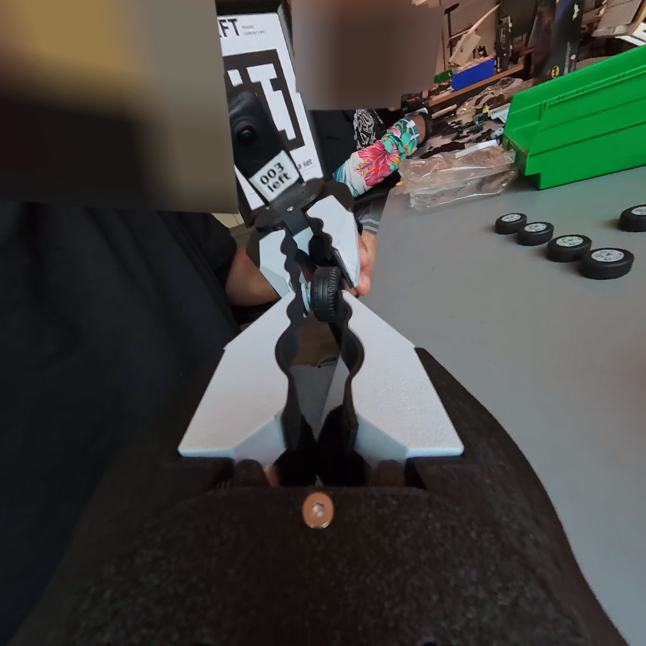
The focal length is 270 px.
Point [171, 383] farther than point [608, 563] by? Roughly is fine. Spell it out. Fifteen centimetres
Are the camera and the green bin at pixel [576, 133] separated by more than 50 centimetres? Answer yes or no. No
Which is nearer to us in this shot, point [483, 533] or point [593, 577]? Point [483, 533]
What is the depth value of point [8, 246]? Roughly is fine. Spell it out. Nineteen centimetres
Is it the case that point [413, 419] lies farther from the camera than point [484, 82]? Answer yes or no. No
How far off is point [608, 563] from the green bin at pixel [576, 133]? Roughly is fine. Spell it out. Forty-three centimetres
